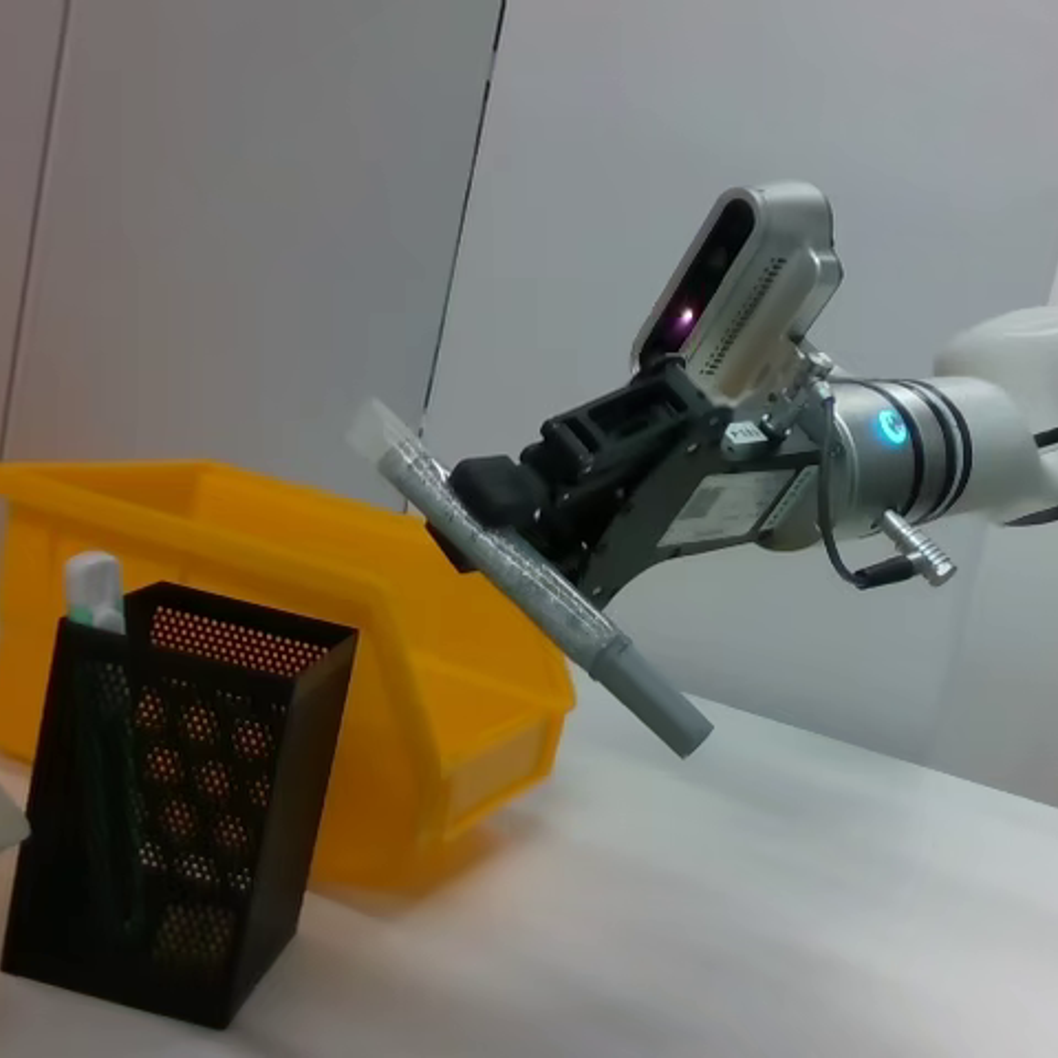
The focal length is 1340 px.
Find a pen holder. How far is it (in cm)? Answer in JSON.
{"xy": [186, 814], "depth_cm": 39.6}
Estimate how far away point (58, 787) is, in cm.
39.4
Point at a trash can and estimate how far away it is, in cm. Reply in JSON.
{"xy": [406, 664], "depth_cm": 48.5}
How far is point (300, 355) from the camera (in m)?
0.833
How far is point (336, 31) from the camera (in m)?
0.782
